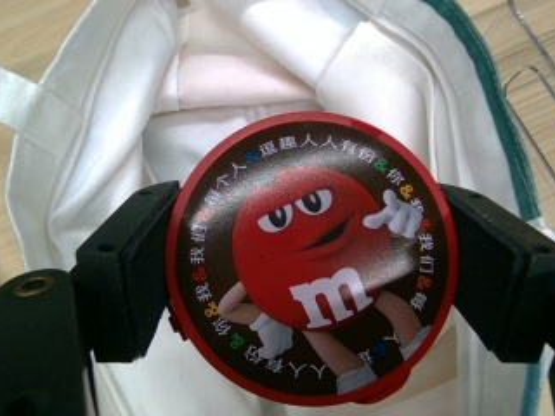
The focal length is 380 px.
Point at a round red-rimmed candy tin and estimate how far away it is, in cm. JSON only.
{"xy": [313, 245], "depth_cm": 7.5}
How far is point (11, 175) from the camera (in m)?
0.164
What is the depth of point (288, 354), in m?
0.072
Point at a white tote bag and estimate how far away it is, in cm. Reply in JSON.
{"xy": [167, 73], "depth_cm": 23.2}
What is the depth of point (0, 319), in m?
0.055
